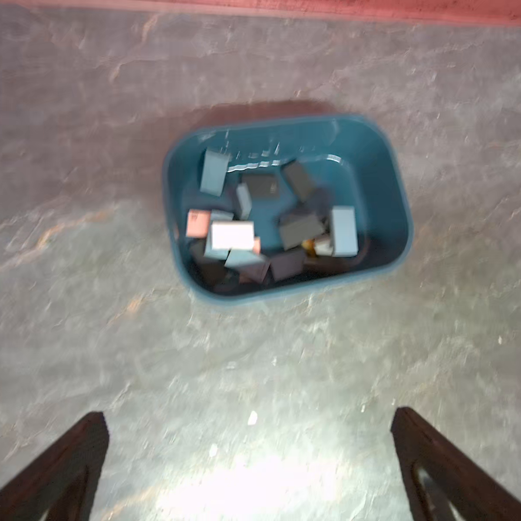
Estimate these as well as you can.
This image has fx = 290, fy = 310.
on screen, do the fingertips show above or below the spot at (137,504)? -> above
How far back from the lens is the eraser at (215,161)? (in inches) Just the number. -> 12
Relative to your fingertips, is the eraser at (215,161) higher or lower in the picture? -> higher
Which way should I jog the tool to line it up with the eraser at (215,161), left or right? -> left
